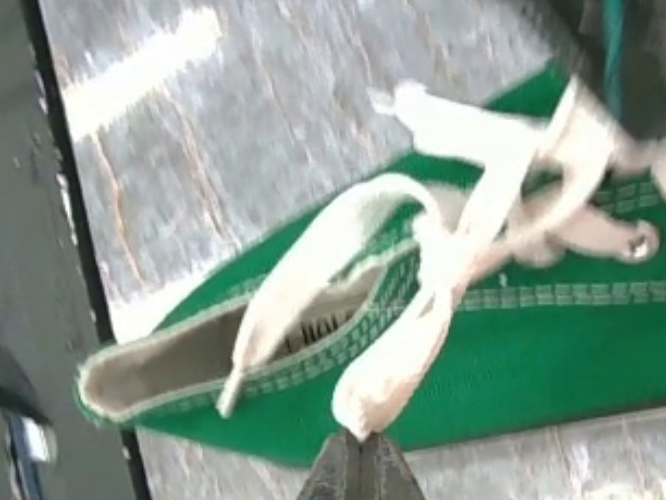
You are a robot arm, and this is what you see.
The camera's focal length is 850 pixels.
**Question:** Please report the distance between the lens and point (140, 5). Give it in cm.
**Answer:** In camera coordinates, point (140, 5) has a depth of 31.4 centimetres.

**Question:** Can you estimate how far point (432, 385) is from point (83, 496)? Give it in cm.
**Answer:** A straight line from point (83, 496) to point (432, 385) would be 19.3 centimetres long.

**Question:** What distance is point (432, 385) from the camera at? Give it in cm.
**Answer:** The camera sees point (432, 385) at a depth of 19.3 centimetres.

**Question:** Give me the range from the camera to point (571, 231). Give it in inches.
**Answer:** Point (571, 231) appears at a camera distance of 6.0 inches.

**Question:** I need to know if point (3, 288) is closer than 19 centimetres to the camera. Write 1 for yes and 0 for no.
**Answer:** 0

